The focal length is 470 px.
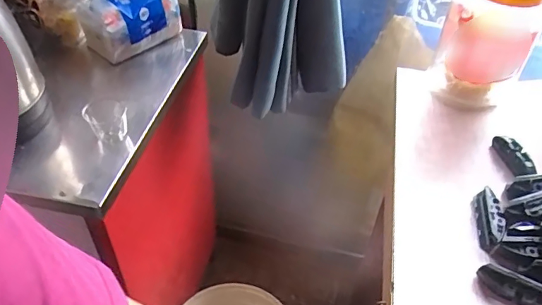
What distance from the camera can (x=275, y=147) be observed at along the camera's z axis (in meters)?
1.344

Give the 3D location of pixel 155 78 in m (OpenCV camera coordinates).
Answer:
(-0.197, -0.126, 0.794)

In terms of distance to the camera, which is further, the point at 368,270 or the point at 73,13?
the point at 368,270

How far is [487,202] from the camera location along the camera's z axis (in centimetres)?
47.2

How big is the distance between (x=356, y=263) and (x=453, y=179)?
0.777 metres

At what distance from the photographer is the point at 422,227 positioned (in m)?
0.484

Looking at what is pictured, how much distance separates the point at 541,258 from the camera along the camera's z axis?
0.424 metres

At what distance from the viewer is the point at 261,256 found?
1.309 meters

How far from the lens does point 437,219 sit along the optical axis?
49.1 cm

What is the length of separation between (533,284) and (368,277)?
2.771 feet

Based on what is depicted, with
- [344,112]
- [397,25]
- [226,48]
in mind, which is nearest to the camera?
[226,48]

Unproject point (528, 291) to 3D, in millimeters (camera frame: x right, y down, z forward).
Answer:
(224, 122, 406)

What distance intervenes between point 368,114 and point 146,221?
557 mm

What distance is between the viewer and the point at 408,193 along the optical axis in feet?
1.682

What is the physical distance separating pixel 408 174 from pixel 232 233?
0.871 metres

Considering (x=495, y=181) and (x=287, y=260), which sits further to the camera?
(x=287, y=260)

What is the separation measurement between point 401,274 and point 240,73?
0.482 metres

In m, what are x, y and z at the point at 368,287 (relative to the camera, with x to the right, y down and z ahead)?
(0.254, 0.351, 1.209)

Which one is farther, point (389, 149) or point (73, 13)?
point (389, 149)

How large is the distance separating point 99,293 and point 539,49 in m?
1.079

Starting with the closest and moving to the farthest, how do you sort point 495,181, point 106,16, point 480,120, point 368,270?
point 495,181 < point 480,120 < point 106,16 < point 368,270

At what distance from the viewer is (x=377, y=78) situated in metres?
1.028

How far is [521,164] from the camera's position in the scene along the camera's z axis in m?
0.525
